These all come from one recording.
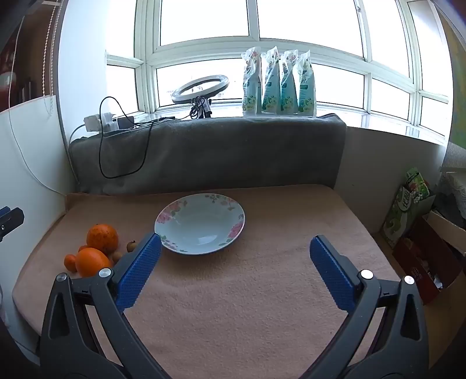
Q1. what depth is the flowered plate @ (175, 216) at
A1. Roughly 372mm.

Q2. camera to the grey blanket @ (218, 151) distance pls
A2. Roughly 407mm.

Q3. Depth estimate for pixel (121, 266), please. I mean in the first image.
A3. Roughly 69mm.

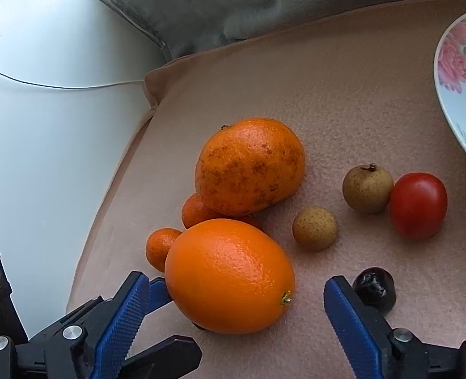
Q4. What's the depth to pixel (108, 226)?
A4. Roughly 352mm.

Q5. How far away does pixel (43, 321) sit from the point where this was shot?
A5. Roughly 315mm.

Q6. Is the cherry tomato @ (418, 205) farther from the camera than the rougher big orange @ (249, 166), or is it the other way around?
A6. The rougher big orange.

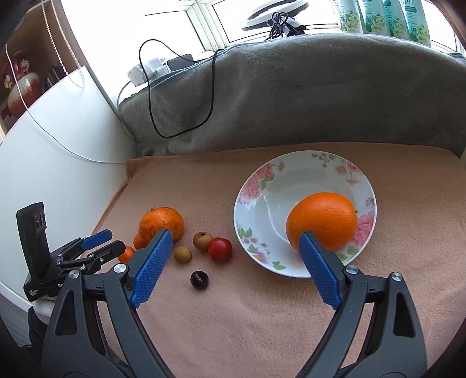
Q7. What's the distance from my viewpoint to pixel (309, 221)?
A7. Roughly 152mm.

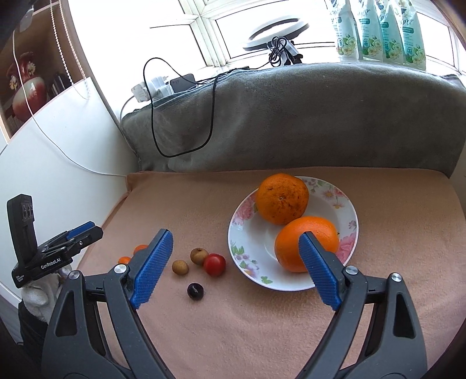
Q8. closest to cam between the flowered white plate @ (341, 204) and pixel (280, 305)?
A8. Pixel (280, 305).

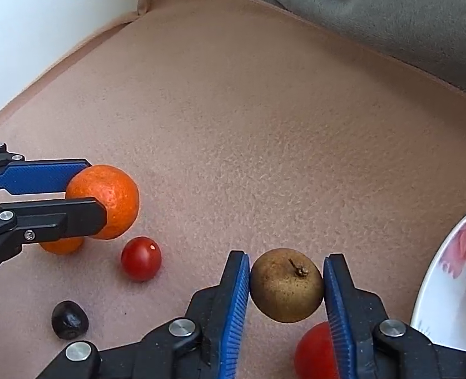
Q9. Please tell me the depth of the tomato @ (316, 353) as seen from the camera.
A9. Roughly 133mm.

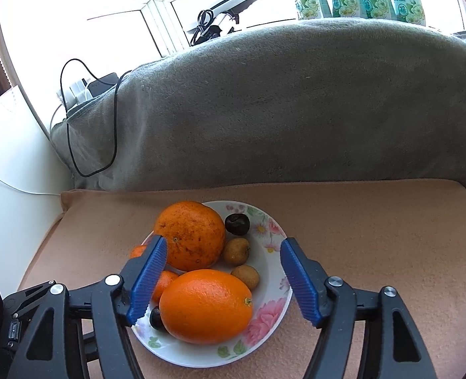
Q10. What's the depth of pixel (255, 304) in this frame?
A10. Roughly 157mm.

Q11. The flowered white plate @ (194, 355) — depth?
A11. Roughly 126mm.

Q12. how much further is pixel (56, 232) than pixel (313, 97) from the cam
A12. Roughly 213mm.

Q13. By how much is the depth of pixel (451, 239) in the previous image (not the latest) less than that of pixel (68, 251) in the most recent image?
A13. 170mm.

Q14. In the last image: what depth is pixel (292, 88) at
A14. Roughly 158mm.

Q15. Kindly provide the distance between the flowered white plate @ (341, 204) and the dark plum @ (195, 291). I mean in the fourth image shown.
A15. Roughly 234mm.

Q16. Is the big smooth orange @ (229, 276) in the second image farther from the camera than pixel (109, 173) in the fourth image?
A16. No.

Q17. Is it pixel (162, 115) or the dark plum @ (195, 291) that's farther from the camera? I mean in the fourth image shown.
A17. Pixel (162, 115).

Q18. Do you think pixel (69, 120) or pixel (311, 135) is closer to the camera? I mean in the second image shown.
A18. Pixel (311, 135).

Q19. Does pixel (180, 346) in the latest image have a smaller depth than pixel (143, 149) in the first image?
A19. Yes.

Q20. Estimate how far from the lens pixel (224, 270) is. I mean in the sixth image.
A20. Roughly 196mm.

